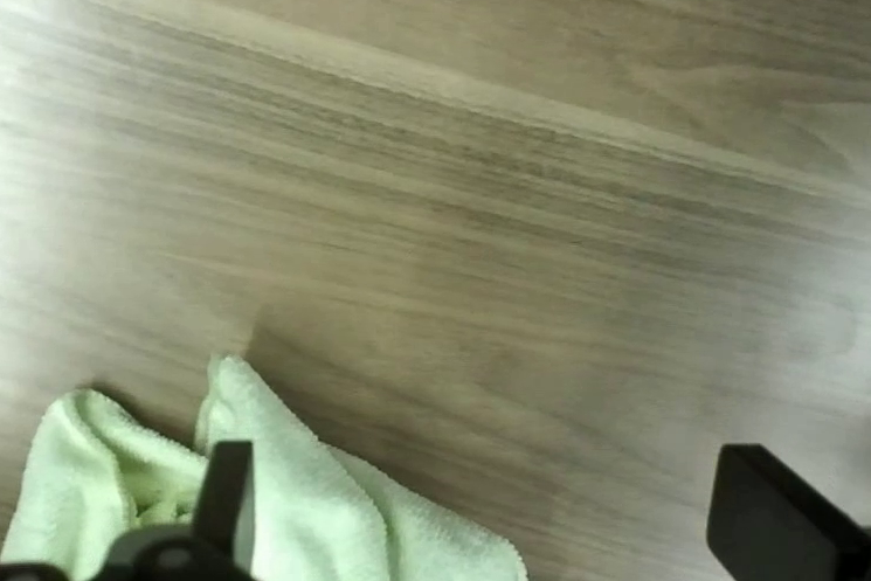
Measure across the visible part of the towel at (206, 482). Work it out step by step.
Actual span ≈ 17.5 cm
Opposite edges: (34, 440), (521, 559)
Span in the image = sqrt((521 - 34)^2 + (559 - 440)^2) = 501 px
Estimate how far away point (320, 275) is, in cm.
32.0
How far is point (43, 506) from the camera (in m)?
0.29
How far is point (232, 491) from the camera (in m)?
0.13
